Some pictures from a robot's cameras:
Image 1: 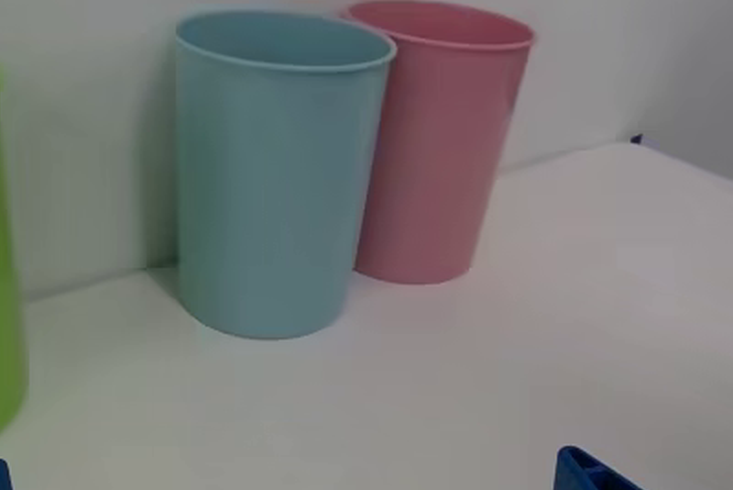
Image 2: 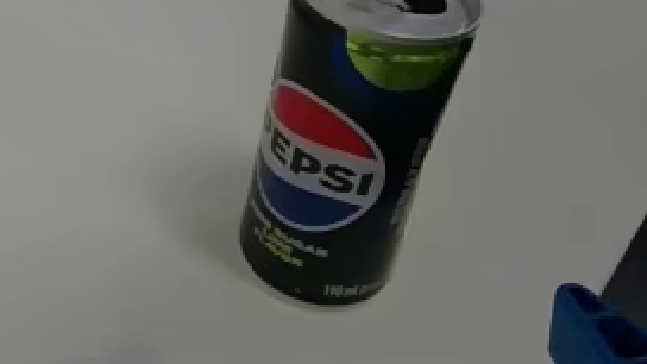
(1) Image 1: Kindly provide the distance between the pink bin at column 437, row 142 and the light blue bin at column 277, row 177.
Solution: 164 millimetres
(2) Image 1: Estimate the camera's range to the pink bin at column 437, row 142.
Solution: 601 millimetres
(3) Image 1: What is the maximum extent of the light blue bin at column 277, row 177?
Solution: 269 millimetres
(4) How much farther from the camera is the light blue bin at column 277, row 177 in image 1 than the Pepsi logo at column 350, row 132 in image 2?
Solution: 257 millimetres
